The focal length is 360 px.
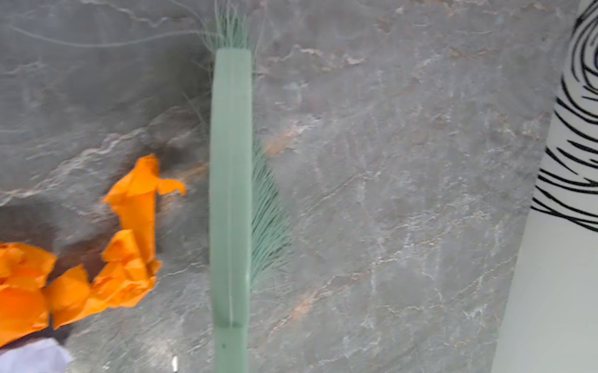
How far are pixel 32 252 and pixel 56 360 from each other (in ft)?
0.157

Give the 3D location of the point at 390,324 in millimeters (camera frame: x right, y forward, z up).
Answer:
(66, 287, -99)

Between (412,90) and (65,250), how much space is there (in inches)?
8.65

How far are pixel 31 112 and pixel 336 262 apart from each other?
18.6 centimetres

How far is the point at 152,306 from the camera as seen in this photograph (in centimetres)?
16.9

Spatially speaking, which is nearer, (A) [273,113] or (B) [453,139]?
(A) [273,113]

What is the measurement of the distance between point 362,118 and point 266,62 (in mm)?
74

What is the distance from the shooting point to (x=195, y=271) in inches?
7.09

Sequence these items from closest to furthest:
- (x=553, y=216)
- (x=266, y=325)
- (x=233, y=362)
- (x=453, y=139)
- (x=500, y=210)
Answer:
1. (x=233, y=362)
2. (x=266, y=325)
3. (x=453, y=139)
4. (x=500, y=210)
5. (x=553, y=216)

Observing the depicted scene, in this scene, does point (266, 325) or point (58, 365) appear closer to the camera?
point (58, 365)

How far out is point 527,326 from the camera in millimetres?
436

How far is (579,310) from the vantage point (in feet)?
1.329

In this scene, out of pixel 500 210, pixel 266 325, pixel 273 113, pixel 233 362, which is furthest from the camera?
pixel 500 210

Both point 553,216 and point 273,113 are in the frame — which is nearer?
point 273,113

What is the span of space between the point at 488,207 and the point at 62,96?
0.323m

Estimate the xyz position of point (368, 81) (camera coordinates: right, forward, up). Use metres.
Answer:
(0.038, 0.228, 0.057)

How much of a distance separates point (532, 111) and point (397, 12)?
0.177 m

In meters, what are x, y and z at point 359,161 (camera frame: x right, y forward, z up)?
(0.035, 0.236, 0.014)

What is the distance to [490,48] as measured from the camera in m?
0.292

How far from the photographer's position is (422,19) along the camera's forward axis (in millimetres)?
246

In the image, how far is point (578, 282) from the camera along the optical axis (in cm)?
40.6

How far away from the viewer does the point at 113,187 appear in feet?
0.487

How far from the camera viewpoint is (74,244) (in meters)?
0.143
